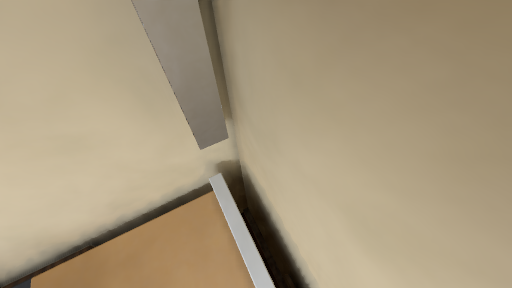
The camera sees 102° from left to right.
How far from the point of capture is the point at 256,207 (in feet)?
4.205

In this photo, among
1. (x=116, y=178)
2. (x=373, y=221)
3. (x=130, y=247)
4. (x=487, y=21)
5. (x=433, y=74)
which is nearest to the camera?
(x=487, y=21)

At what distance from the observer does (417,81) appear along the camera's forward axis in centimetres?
14.8

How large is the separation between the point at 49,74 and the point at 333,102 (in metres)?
0.566

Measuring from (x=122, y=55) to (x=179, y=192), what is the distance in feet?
2.436

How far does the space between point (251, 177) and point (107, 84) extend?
2.171 feet

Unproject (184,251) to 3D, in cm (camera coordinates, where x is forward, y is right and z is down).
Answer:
(88.8, -30.4, 45.7)

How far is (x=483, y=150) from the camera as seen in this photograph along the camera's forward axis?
0.425 feet

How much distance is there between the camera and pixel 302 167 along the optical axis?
1.292 feet

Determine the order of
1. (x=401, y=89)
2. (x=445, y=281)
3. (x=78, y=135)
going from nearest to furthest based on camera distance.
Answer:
(x=401, y=89) → (x=445, y=281) → (x=78, y=135)

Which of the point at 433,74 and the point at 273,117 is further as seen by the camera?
the point at 273,117

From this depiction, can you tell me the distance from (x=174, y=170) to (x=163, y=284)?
0.448 m

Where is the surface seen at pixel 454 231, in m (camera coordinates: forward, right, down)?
(0.169, 0.160, 0.071)

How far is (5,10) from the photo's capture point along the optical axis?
34.4 cm

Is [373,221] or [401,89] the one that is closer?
[401,89]

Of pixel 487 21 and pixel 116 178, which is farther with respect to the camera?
pixel 116 178

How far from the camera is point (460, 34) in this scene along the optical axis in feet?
0.385

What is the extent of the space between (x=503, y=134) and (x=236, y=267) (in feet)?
3.019

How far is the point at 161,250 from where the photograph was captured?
2.927ft

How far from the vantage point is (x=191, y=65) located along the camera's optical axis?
43.6 centimetres

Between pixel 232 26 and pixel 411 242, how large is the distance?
0.451 metres

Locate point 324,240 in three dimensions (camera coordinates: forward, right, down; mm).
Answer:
(446, 146, 206)

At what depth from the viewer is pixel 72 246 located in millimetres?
968
